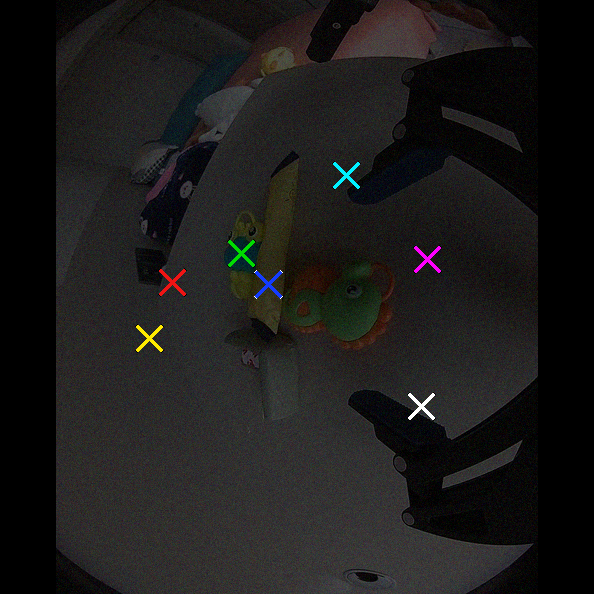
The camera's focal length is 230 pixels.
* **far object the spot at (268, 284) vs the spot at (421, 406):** spot at (268, 284)
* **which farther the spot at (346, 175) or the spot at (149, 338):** spot at (149, 338)
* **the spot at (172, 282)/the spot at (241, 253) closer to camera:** spot at (241, 253)
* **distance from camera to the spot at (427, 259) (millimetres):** 118
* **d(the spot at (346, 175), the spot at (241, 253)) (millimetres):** 107
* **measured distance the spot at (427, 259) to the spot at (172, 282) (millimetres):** 380
